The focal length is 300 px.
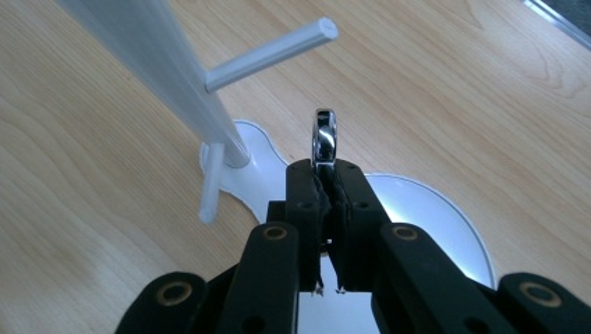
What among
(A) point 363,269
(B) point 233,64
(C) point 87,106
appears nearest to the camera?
(A) point 363,269

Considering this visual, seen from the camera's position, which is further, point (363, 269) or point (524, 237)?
point (524, 237)

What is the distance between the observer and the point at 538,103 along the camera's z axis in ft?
0.851

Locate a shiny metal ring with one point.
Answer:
(324,134)

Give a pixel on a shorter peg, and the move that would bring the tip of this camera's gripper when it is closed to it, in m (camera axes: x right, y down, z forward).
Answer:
(209, 184), offset (-0.049, 0.000, 0.030)

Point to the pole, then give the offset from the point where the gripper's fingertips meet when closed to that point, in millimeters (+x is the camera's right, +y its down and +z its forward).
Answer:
(165, 66), offset (-46, -38, -25)

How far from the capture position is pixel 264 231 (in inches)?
2.96

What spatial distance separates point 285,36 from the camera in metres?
0.093

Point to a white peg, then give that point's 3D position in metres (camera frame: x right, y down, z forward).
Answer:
(273, 50), at (-0.006, -0.037, 0.095)

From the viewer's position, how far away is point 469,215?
0.794 ft

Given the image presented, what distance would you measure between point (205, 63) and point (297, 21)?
91 mm

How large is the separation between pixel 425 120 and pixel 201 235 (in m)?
0.208

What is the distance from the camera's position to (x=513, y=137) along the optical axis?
0.254 metres

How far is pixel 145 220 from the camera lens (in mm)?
240

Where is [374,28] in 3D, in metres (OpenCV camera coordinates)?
(0.072, -0.126, 0.272)

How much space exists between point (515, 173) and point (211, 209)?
0.814ft

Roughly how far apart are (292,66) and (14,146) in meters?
0.243

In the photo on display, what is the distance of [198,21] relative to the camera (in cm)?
27.3

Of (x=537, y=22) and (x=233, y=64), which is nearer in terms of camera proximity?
(x=233, y=64)

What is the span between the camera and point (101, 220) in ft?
0.787

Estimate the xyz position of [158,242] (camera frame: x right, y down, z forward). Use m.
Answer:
(-0.107, 0.059, 0.237)
